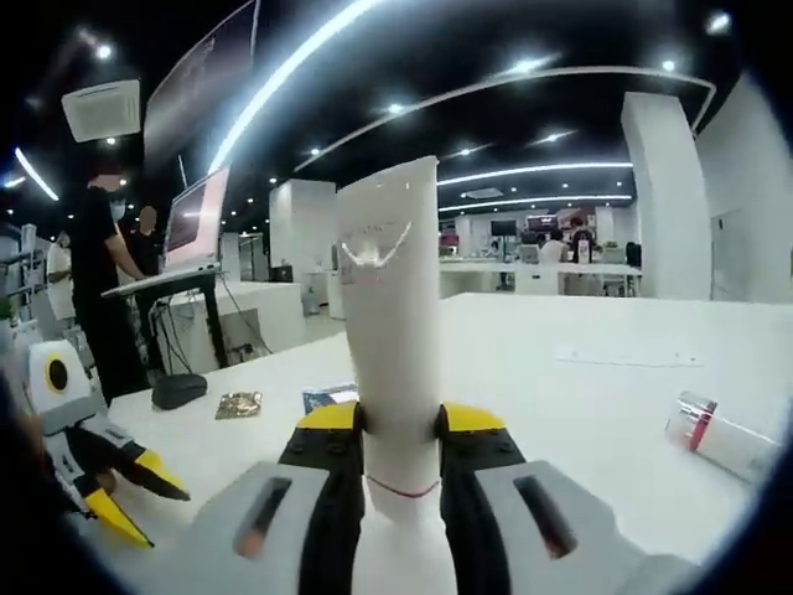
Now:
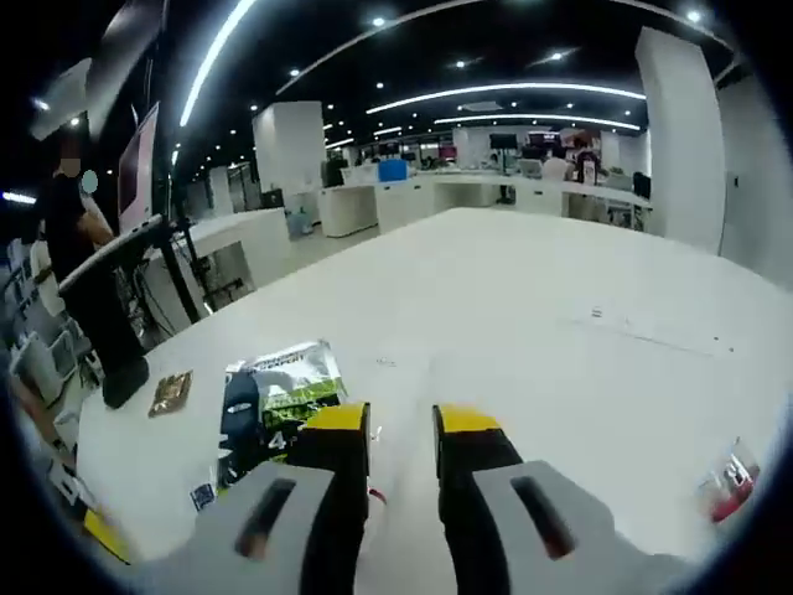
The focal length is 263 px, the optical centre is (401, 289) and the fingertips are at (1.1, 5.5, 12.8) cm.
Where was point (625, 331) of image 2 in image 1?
[605, 361]
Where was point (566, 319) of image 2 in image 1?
[555, 358]
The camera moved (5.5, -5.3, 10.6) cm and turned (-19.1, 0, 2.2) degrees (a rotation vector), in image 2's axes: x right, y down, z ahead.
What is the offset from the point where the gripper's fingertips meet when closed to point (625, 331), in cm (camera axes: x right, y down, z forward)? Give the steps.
Match in image 1: (605, 361)
Lens distortion: too large to triangulate
Depth ≈ 20.4 cm
Right of the camera ≈ 24.1 cm
Down from the camera ≈ 4.5 cm
From the fingertips = (right, down, depth) − fingertips = (24.1, 4.5, 20.4) − (1.1, 5.5, 12.8) = (23.0, -1.0, 7.6) cm
Is that point where the fingertips would close? no
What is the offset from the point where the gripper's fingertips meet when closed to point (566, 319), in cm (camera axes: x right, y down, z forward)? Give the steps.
Match in image 1: (555, 358)
Lens distortion: too large to triangulate
Depth ≈ 24.6 cm
Right of the camera ≈ 18.1 cm
Down from the camera ≈ 3.2 cm
From the fingertips = (right, down, depth) − fingertips = (18.1, 3.2, 24.6) − (1.1, 5.5, 12.8) = (17.0, -2.3, 11.8) cm
Is that point where the fingertips would close? no
